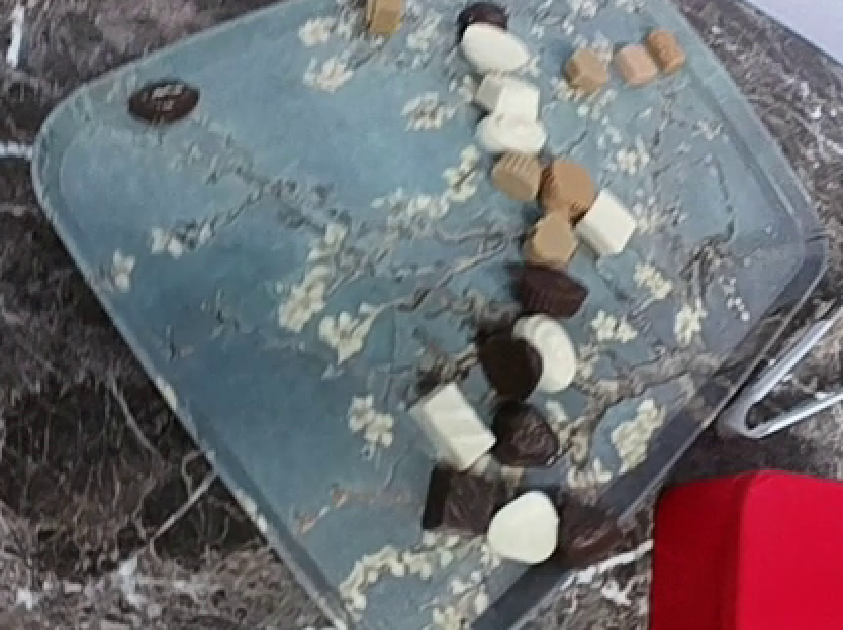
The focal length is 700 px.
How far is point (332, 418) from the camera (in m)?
0.29
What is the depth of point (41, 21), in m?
0.28
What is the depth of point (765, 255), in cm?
41.5
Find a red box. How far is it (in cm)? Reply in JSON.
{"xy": [785, 576], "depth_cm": 29.1}
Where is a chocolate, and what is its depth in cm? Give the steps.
Position in the image: (524, 437)
Edge pixels: (526, 404), (526, 465)
Apparent span = 465 - 404 = 61 px
Physical span ≈ 2.7 cm
Distance from the camera = focal length * physical span / apparent span = 700 * 2.7 / 61 = 31.0 cm
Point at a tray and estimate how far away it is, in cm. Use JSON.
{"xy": [300, 249], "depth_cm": 30.1}
